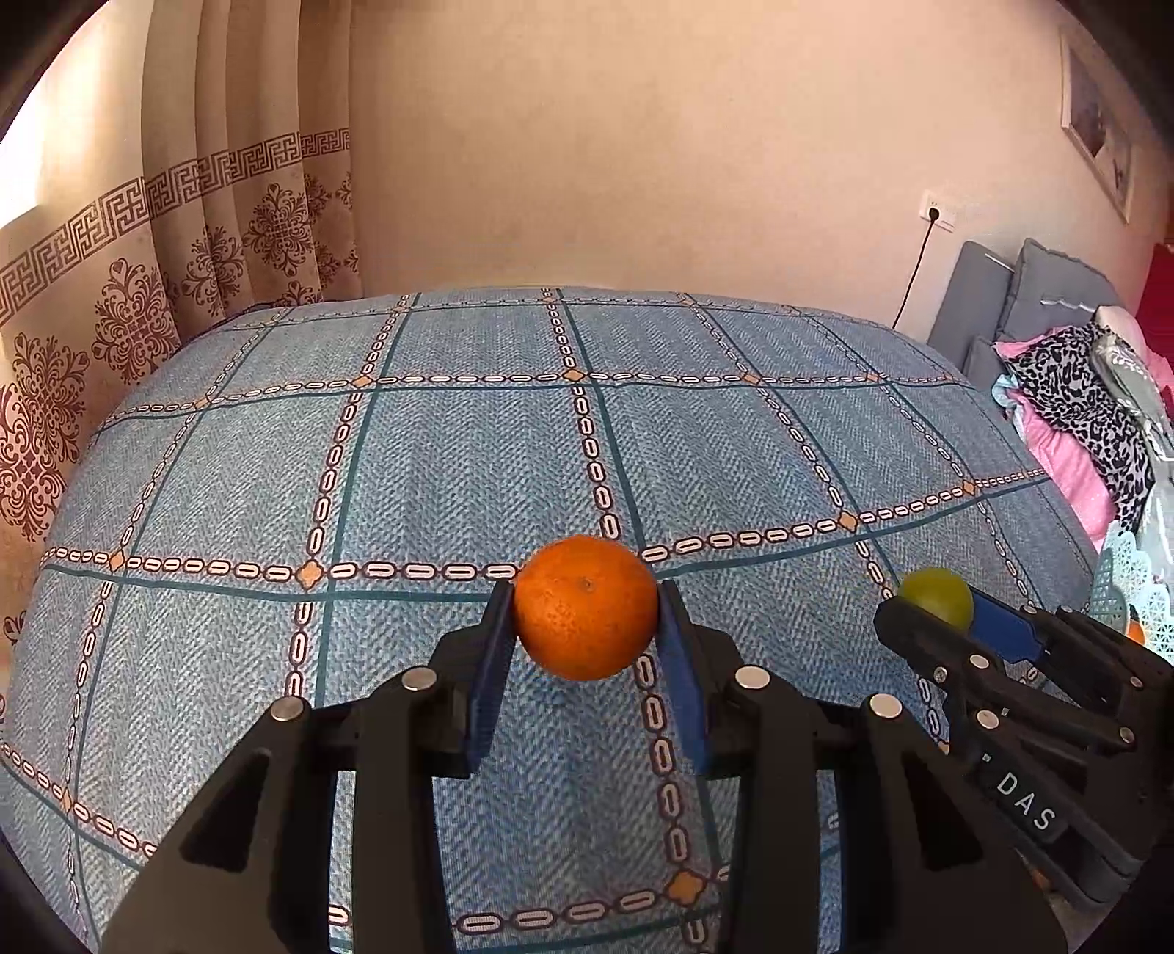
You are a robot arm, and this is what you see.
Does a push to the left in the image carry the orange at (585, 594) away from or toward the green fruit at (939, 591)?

away from

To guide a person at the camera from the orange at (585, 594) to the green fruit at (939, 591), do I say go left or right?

right

